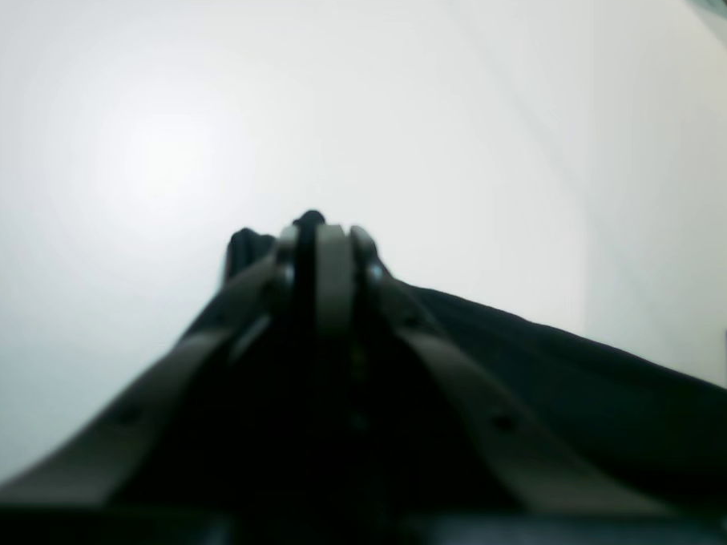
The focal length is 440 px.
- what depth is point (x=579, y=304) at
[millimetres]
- 304 mm
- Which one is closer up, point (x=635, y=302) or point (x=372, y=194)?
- Point (x=372, y=194)
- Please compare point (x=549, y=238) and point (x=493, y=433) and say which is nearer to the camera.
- Point (x=493, y=433)
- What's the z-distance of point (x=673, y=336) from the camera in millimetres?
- 352 mm
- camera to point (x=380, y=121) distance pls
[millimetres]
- 262 mm
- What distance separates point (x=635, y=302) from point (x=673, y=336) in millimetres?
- 48 mm
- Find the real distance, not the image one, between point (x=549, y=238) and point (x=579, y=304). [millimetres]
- 48 mm
